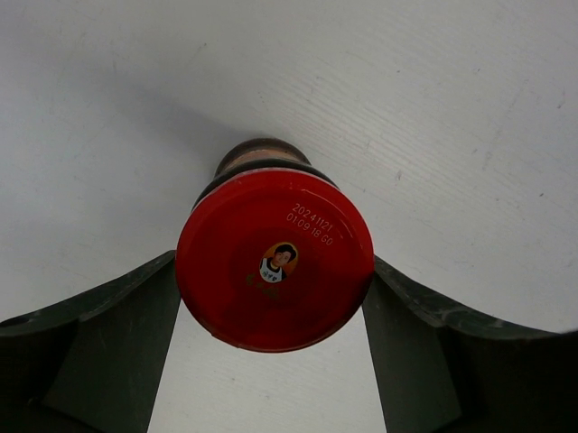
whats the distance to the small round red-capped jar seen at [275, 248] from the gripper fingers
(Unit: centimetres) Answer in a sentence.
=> Measured at the fingertips, my distance to the small round red-capped jar seen at [275, 248] is 3.5 centimetres.
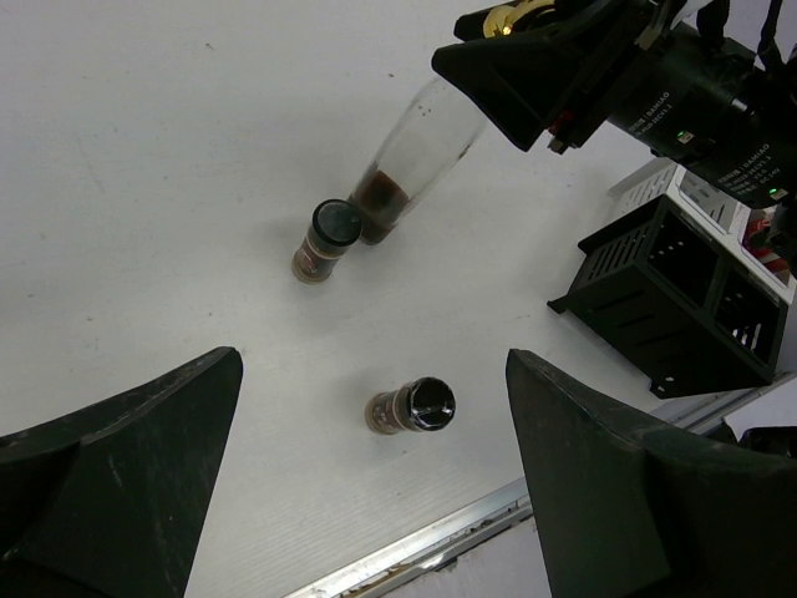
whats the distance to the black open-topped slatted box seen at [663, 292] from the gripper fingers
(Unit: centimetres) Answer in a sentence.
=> Measured at the fingertips, my distance to the black open-topped slatted box seen at [663, 292] is 41.0 centimetres.
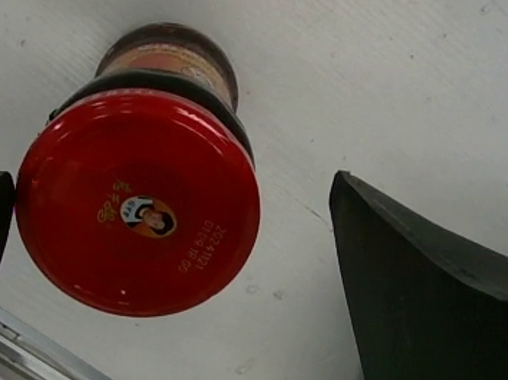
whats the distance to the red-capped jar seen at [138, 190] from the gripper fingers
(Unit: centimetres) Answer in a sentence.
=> Measured at the fingertips, my distance to the red-capped jar seen at [138, 190] is 0.9 centimetres.
